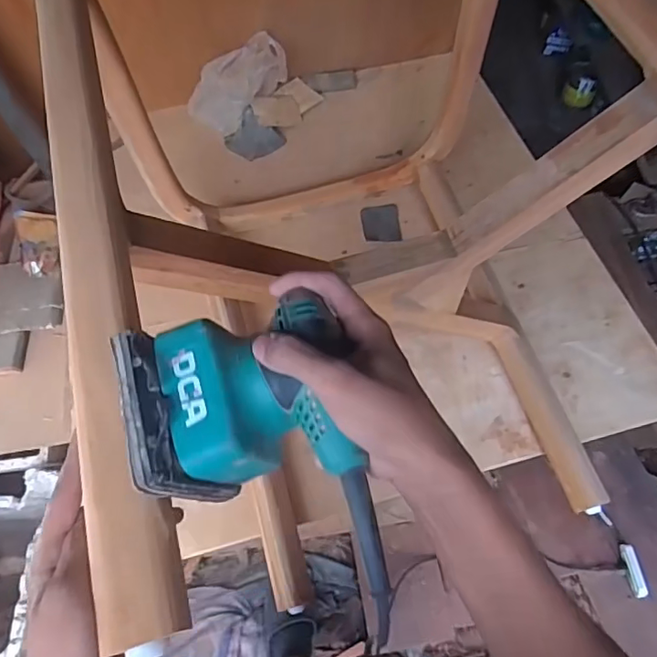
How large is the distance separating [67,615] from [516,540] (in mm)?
243

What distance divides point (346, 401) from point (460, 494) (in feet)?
0.261

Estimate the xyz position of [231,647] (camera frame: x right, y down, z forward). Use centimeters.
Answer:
(-22.0, 72.3, 121.7)

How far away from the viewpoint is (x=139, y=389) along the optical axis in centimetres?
31.5

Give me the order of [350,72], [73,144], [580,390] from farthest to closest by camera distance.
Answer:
1. [350,72]
2. [580,390]
3. [73,144]

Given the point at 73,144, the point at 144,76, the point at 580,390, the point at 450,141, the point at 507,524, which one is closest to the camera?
the point at 507,524

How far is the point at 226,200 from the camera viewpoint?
1.075 meters

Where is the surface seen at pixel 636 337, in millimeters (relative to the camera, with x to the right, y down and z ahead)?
(526, 15, 918)

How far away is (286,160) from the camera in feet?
3.803

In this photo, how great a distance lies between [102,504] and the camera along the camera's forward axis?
0.306 m

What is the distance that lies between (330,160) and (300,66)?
0.745 ft

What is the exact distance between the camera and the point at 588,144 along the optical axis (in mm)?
534

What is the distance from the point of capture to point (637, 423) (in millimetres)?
833

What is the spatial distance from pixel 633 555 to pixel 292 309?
4.479 feet

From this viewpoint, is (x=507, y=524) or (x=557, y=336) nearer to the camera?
(x=507, y=524)

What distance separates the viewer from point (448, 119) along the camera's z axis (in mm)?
933

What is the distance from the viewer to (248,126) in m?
1.167

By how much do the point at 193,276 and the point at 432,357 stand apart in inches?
20.50

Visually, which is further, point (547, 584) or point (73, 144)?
point (73, 144)

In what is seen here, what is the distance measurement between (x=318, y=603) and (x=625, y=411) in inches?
34.58

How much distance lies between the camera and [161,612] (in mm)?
282

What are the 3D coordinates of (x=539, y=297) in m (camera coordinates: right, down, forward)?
(0.378, -0.056, 0.961)

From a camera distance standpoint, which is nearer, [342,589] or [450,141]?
[450,141]
